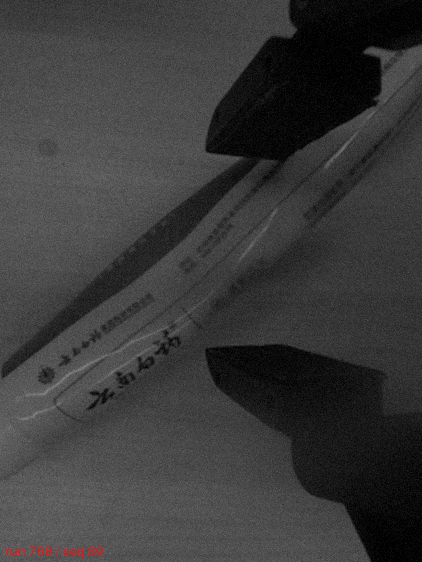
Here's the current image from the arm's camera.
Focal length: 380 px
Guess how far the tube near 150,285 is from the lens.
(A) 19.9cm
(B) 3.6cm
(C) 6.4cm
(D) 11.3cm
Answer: (D) 11.3cm
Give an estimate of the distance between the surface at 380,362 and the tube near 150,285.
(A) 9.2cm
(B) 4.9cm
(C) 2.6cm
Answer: (A) 9.2cm
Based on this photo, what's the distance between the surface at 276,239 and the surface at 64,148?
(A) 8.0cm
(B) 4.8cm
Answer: (A) 8.0cm
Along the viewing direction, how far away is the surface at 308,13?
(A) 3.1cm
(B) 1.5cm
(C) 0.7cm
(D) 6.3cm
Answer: (D) 6.3cm
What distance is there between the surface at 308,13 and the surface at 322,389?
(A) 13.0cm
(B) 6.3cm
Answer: (B) 6.3cm
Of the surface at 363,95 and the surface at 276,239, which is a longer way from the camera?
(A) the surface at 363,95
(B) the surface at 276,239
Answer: (B) the surface at 276,239
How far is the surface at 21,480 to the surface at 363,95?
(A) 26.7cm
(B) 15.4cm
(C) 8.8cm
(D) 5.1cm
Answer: (B) 15.4cm
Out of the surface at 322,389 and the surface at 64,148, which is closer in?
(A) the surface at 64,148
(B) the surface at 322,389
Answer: (B) the surface at 322,389
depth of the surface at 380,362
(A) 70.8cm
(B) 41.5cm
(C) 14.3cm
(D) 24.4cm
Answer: (C) 14.3cm
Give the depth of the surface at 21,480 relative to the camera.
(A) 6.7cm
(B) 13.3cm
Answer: (B) 13.3cm
